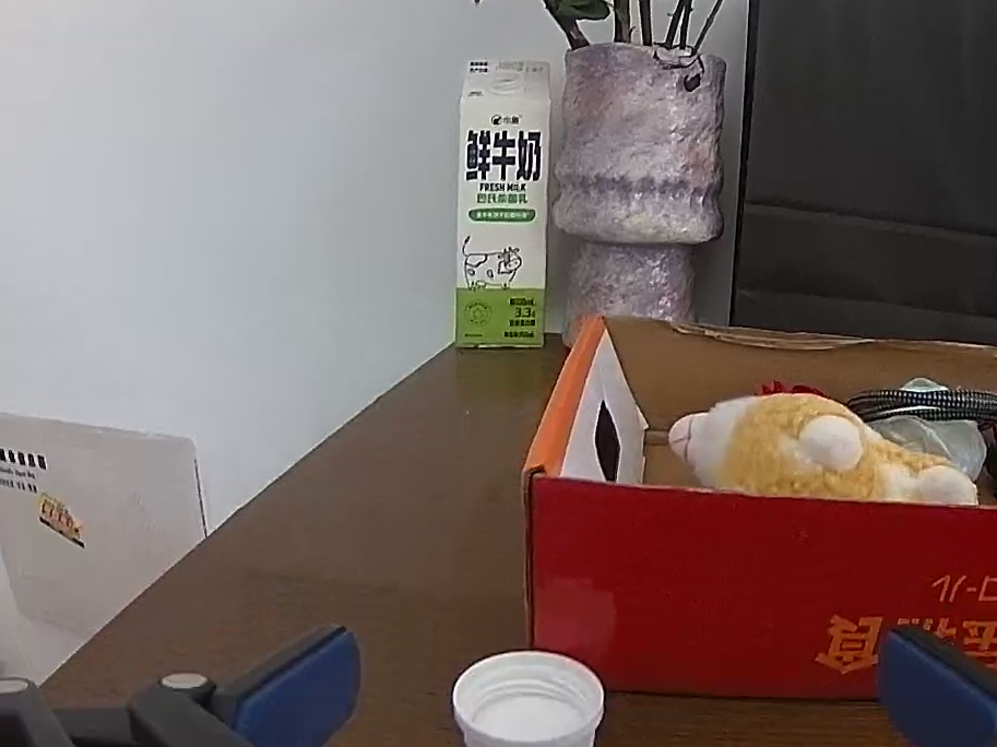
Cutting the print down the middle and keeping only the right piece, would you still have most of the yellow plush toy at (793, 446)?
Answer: yes
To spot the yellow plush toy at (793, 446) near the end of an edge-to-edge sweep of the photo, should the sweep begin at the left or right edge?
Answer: left
